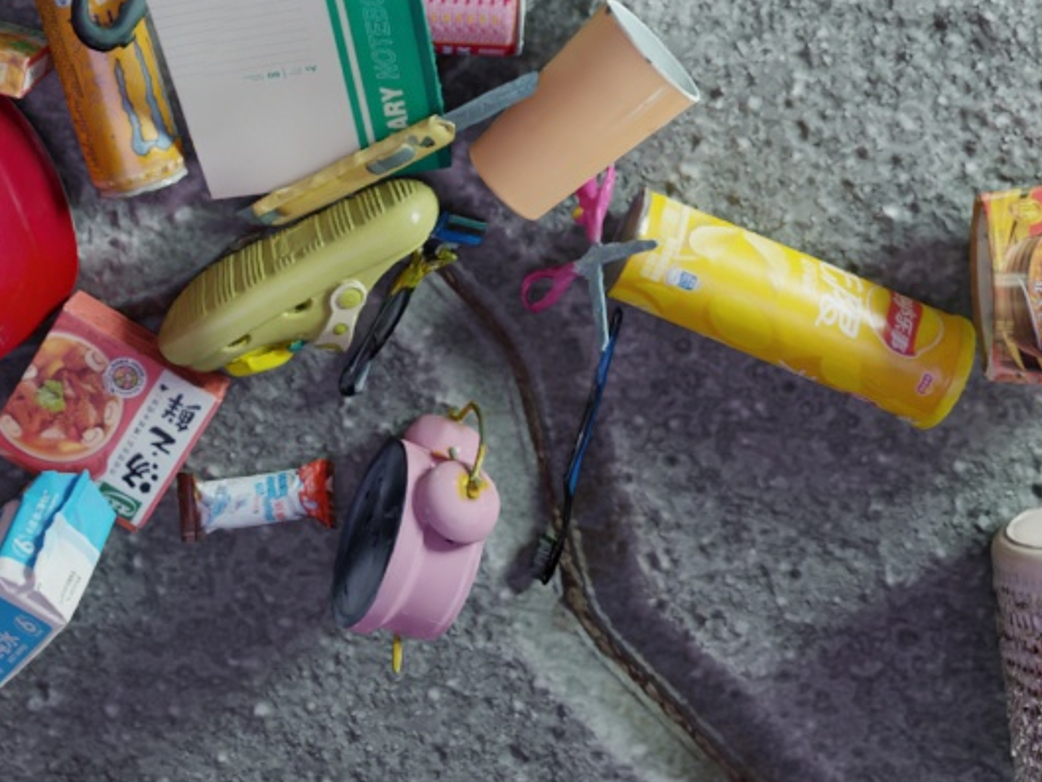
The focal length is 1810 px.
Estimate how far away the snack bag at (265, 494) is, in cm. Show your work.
Opposite edges: (179, 507), (331, 492)
Physical size across the view ≈ 9.7 cm
Size in the image = √((331 - 179)² + (507 - 492)²) = 153 px
Depth = focal length · physical size / size in the image = 1810 · 9.7 / 153 = 114.8 cm
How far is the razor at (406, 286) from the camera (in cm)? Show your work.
Opposite edges: (482, 219), (340, 394)
Physical size across the view ≈ 13.9 cm
Size in the image = √((482 - 340)² + (394 - 219)²) = 225 px
Depth = focal length · physical size / size in the image = 1810 · 13.9 / 225 = 111.8 cm
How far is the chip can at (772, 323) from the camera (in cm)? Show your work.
Opposite edges: (623, 231), (972, 373)
Physical size across the view ≈ 22.3 cm
Size in the image = √((972 - 623)² + (373 - 231)²) = 377 px
Depth = focal length · physical size / size in the image = 1810 · 22.3 / 377 = 107.1 cm
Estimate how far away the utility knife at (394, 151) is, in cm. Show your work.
Opposite edges: (249, 215), (533, 91)
Physical size across the view ≈ 18.3 cm
Size in the image = √((533 - 249)² + (215 - 91)²) = 310 px
Depth = focal length · physical size / size in the image = 1810 · 18.3 / 310 = 106.8 cm
